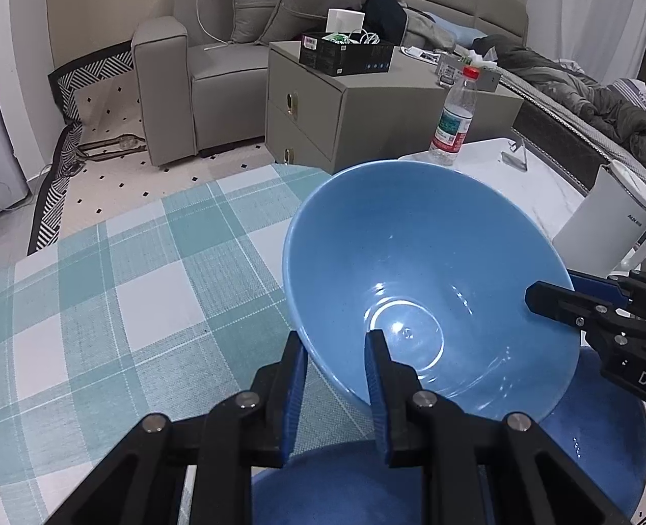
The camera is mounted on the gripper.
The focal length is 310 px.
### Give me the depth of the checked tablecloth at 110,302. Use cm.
about 25.1 centimetres

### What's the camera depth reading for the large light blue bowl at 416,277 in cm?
about 21.2 centimetres

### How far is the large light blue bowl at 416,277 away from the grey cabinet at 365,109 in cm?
about 48.2 centimetres

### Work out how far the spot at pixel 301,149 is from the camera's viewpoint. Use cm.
about 77.8 centimetres

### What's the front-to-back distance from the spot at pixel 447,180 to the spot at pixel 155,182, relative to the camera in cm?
about 84.5 centimetres

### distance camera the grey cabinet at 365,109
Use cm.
about 57.2 centimetres

